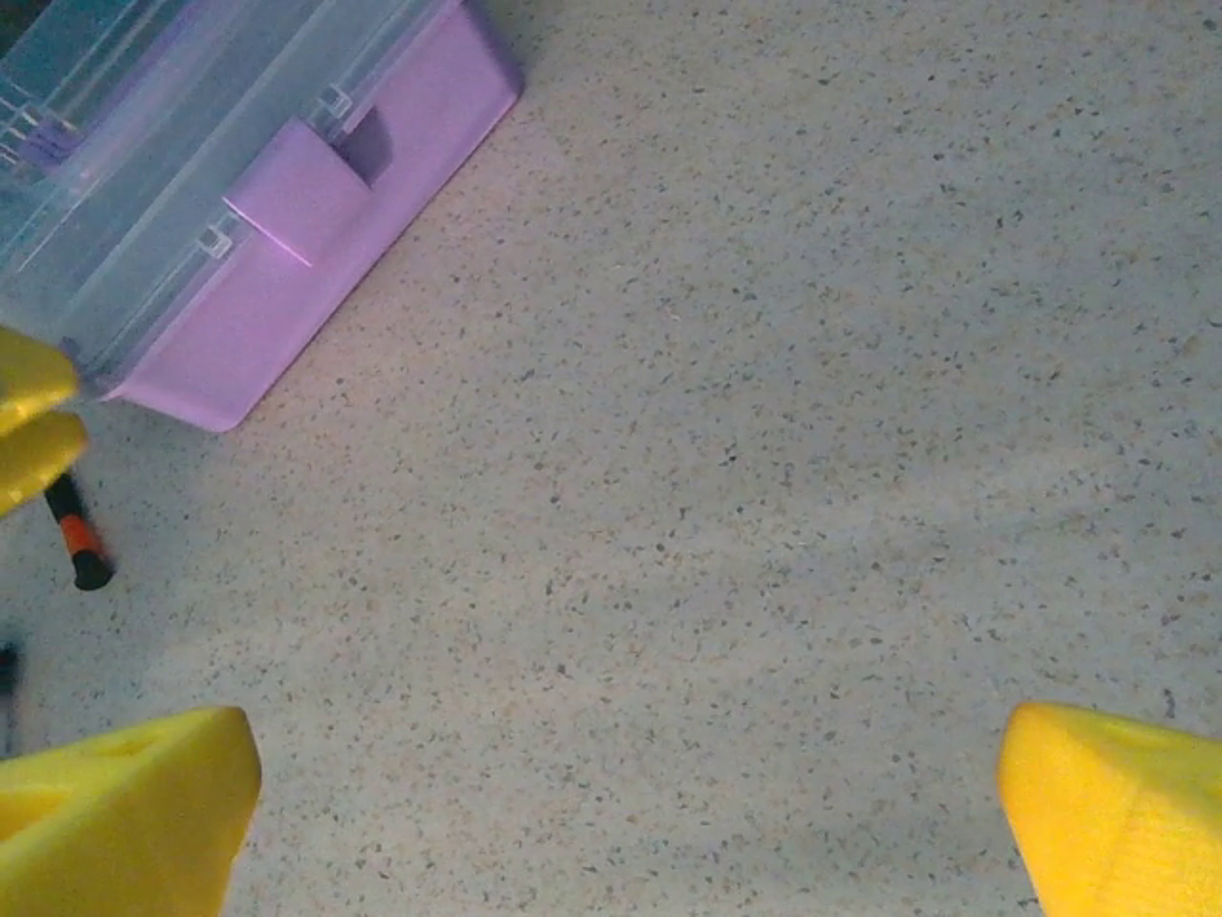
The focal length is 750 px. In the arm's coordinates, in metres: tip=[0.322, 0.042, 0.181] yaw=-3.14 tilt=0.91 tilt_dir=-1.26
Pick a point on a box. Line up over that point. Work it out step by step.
Box: pixel (249, 211)
Spot straight below the gripper: (816, 760)
Error right in the picture ≈ -0.203 m
Error up in the picture ≈ 0.218 m
Picture right, in the arm's axes = (cos(yaw), sin(yaw)) = (cos(-3.14), sin(-3.14)) = (-1.000, -0.002)
Picture up, in the arm's axes = (-sin(yaw), cos(yaw)) = (0.002, -1.000)
Move = error right * picture right + error up * picture up = -0.203 * (-1.000, -0.002) + 0.218 * (0.002, -1.000) = (0.203, -0.218) m
Target = tip + move = (0.322, 0.042) + (0.203, -0.218) = (0.525, -0.176) m
Distance to move = sqrt(0.203^2 + (-0.218)^2) = 0.298 m
Lined up already (within 0.02 m)? 0.298 >= 0.02, so no
